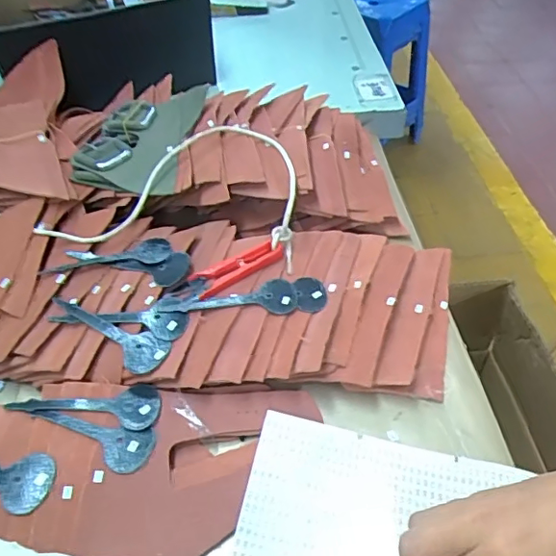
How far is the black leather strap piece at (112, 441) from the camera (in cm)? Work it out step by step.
Opposite edges: (34, 415), (156, 436)
Physical size ≈ 8.4 cm
Apparent size = √((156 - 34)² + (436 - 415)²) = 124 px
Focal length ≈ 550 px
Depth = focal length · physical size / apparent size = 550 · 8.4 / 124 = 37.3 cm
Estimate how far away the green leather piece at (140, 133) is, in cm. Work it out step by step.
Opposite edges: (72, 179), (209, 85)
Physical size ≈ 16.5 cm
Apparent size = √((209 - 72)² + (179 - 85)²) = 166 px
Depth = focal length · physical size / apparent size = 550 · 16.5 / 166 = 54.7 cm
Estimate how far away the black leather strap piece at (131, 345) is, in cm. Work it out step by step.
Opposite edges: (54, 301), (167, 356)
Physical size ≈ 9.6 cm
Apparent size = √((167 - 54)² + (356 - 301)²) = 126 px
Depth = focal length · physical size / apparent size = 550 · 9.6 / 126 = 41.9 cm
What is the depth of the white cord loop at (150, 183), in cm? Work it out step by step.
Opposite edges: (33, 228), (290, 261)
Physical size ≈ 24.0 cm
Apparent size = √((290 - 33)² + (261 - 228)²) = 259 px
Depth = focal length · physical size / apparent size = 550 · 24.0 / 259 = 51.0 cm
